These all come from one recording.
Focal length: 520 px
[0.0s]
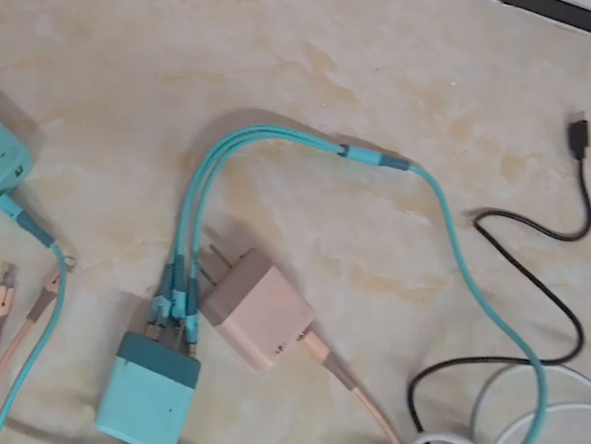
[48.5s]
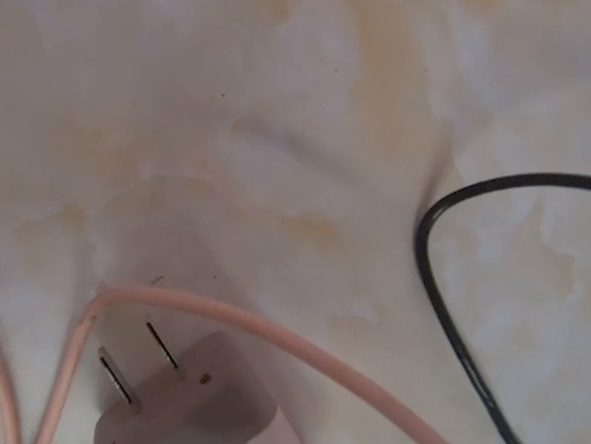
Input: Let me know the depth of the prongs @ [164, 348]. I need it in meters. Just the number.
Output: 0.132
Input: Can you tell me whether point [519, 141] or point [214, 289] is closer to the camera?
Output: point [214, 289]
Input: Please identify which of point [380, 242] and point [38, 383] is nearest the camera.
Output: point [38, 383]
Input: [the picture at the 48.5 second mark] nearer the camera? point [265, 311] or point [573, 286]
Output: point [265, 311]
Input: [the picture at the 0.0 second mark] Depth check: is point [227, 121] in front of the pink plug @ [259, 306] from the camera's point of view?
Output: nope
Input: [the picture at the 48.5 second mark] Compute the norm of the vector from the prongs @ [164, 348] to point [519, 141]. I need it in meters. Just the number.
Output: 0.107
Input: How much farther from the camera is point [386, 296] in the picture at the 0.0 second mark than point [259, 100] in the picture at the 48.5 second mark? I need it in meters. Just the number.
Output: 0.191
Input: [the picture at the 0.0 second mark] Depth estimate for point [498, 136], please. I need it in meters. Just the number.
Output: 0.384
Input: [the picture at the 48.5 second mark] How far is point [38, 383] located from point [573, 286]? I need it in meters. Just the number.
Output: 0.144
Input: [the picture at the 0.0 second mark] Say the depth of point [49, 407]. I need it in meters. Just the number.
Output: 0.245
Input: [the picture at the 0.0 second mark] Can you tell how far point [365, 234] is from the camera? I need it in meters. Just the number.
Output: 0.333
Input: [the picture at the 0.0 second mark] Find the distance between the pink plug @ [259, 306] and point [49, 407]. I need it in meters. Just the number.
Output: 0.119
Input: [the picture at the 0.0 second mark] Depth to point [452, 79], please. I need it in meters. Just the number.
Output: 0.385
